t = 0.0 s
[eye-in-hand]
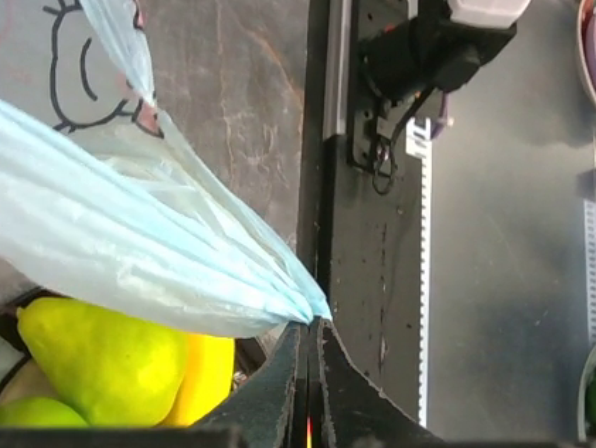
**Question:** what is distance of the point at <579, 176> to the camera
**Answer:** about 777 millimetres

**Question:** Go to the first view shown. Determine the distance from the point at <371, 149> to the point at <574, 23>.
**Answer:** about 534 millimetres

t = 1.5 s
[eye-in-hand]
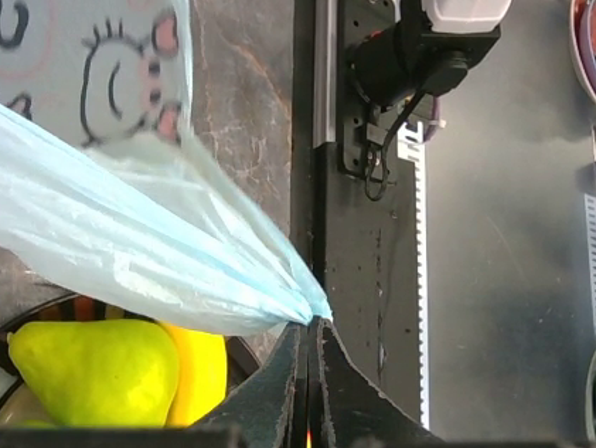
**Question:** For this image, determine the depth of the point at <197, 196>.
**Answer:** about 152 millimetres

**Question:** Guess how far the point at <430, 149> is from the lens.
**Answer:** about 586 millimetres

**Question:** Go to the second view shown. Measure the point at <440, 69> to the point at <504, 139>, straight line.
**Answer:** about 280 millimetres

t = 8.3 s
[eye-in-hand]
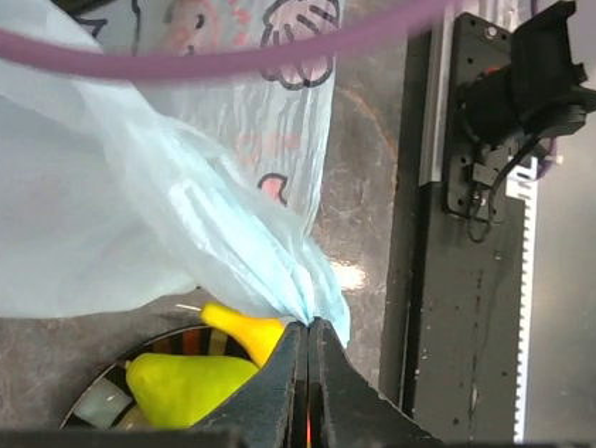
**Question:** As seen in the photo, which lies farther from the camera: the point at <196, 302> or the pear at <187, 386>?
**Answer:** the point at <196, 302>

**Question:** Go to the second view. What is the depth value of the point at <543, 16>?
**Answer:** about 791 millimetres

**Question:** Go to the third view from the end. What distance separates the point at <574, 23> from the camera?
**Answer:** about 841 millimetres

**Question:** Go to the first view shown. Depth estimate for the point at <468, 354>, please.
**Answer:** about 563 millimetres

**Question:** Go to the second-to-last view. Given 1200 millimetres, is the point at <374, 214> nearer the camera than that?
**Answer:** yes

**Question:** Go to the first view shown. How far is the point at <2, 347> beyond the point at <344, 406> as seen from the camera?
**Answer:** about 207 millimetres

